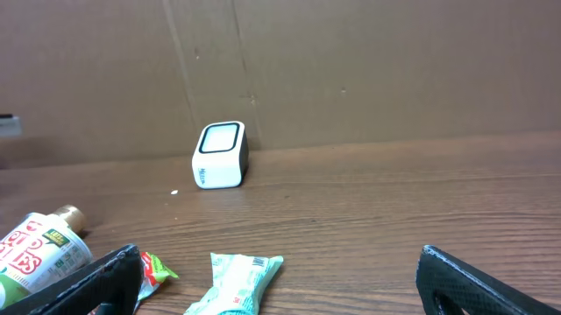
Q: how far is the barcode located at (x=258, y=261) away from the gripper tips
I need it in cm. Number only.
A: 22.1
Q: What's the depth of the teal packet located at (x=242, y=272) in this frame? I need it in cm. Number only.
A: 28.9
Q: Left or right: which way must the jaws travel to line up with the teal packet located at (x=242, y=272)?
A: left
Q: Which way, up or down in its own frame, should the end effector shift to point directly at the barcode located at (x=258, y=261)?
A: down
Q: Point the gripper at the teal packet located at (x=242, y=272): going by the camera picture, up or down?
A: down
